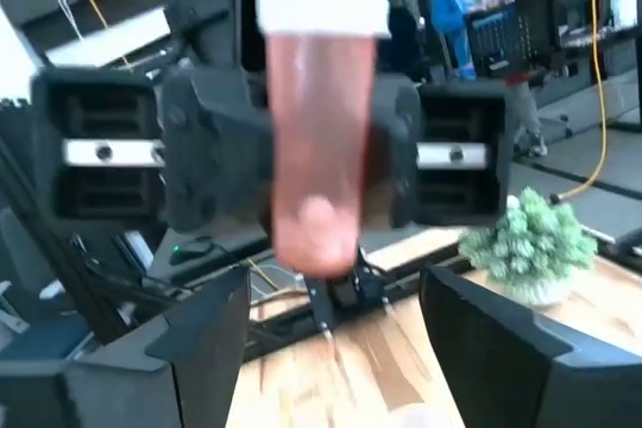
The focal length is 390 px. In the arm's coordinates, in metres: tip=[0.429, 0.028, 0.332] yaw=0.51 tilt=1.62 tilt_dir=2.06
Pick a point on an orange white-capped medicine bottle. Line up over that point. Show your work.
Orange white-capped medicine bottle: pixel (321, 33)
Going straight down, the gripper lands at: (341, 278)
Gap right in the picture ≈ 0.015 m (as if seen from straight overhead; perspective puts the point's pixel left of the landing spot)
Gap up in the picture ≈ -0.007 m (as if seen from straight overhead; perspective puts the point's pixel above the landing spot)
Picture right, in the arm's axes = (cos(yaw), sin(yaw)) = (cos(0.51), sin(0.51)) = (0.873, 0.488)
Picture up, in the arm's axes = (-sin(yaw), cos(yaw)) = (-0.488, 0.873)
Move = gap right × picture right + gap up × picture up = 0.015 × (0.873, 0.488) + (-0.007) × (-0.488, 0.873) = (0.017, 0.001) m
Target = tip + move = (0.429, 0.028) + (0.017, 0.001) = (0.446, 0.029) m
Length of the move = √(0.017² + 0.001²) = 0.017 m
Already lined up (within 0.02 m)? 0.017 < 0.02, so yes
